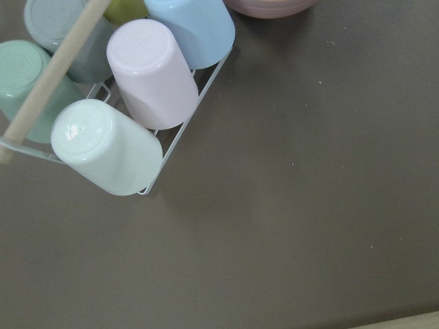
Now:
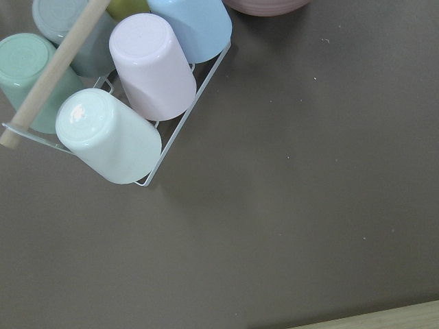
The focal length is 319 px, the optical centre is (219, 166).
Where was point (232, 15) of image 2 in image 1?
[235, 18]
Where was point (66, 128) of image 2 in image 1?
[63, 142]
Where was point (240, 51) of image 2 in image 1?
[242, 54]
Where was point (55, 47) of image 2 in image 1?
[50, 55]
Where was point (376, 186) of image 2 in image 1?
[383, 193]
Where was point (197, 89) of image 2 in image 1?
[198, 95]
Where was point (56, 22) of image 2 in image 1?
[50, 29]
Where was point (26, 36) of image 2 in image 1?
[18, 44]
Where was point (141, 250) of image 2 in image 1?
[142, 261]
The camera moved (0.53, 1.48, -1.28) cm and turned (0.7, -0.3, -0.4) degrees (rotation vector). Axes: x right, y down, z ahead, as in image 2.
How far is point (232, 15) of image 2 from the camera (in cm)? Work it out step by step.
In image 1: (235, 18)
Lens distortion: small
Corrected for the turn = (235, 18) rotated by (-0.7, 0.3, 0.4) degrees = (238, 23)
Parallax in y = 23 - 15 = 8 px, too small to triangulate
Depth ≈ 44.2 cm
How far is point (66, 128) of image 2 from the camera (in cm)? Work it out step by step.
In image 1: (63, 142)
Lens distortion: small
Corrected for the turn = (63, 142) rotated by (-0.7, 0.3, 0.4) degrees = (65, 145)
Parallax in y = 145 - 128 = 17 px
Pixels from centre = 145 - 166 = -21 px
Depth = (focal length · move down - pixels from centre · move ahead) / parallax = (319 · 1.48 - (-21) · (-1.28)) / 17 = (472.12 - 26.88) / 17 = 445.24 / 17 = 26.2 cm
